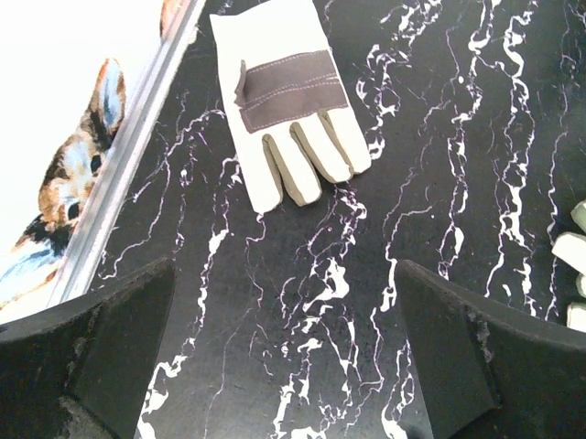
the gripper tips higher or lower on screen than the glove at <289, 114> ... lower
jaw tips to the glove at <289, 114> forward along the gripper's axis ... 0.255 m
